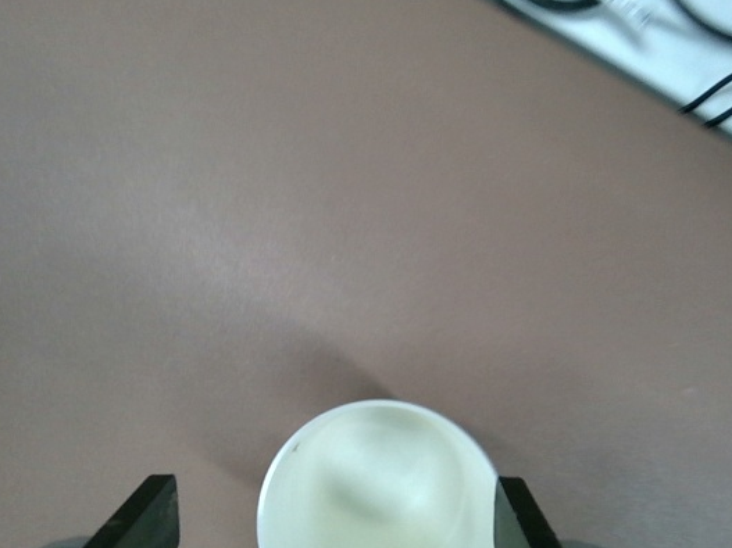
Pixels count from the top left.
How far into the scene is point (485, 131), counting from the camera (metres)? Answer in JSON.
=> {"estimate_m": 0.265}
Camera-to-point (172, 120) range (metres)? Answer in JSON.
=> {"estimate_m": 0.266}
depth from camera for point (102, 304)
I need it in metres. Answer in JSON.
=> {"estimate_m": 0.253}
